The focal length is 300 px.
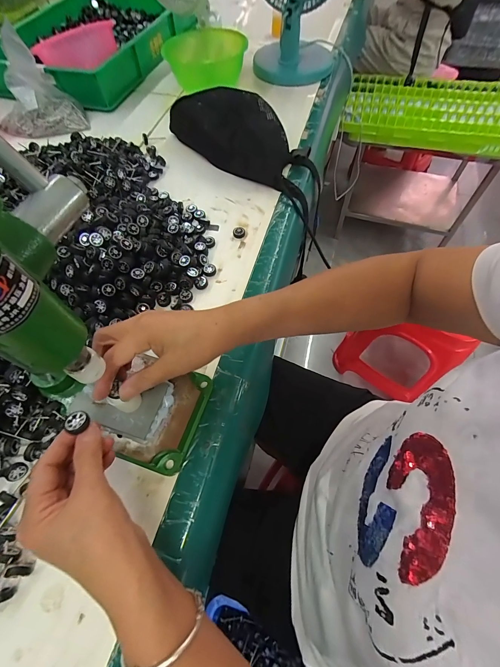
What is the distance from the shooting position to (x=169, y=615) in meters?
0.212

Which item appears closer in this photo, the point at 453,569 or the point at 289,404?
the point at 453,569

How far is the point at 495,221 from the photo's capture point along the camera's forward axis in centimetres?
159.4

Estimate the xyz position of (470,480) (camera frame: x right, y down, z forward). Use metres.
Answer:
(0.136, 0.090, 0.186)

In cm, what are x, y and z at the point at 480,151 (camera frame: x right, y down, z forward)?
(84.6, -66.8, 110.1)

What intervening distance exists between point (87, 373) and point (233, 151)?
48.9cm

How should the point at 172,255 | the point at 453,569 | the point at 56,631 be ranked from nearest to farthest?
1. the point at 453,569
2. the point at 56,631
3. the point at 172,255

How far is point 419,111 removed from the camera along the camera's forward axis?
1157 mm

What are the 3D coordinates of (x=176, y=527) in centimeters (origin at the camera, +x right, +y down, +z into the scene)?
(-7.5, 19.7, 30.6)

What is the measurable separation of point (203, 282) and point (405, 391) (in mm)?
886

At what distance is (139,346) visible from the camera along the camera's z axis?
0.895ft

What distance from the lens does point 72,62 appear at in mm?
747

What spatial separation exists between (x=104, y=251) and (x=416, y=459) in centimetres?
42.1

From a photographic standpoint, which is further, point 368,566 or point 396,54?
point 396,54

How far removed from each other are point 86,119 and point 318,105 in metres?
0.527

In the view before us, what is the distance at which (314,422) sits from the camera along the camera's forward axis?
23.43 inches

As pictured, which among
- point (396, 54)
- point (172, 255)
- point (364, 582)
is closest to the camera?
point (364, 582)

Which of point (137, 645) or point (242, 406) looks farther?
point (242, 406)

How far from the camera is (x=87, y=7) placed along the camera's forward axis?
0.903 metres

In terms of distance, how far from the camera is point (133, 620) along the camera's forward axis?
0.665 feet

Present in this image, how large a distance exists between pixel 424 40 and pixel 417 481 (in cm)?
184.3

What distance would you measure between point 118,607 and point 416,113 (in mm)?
1575

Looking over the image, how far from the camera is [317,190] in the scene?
0.621m
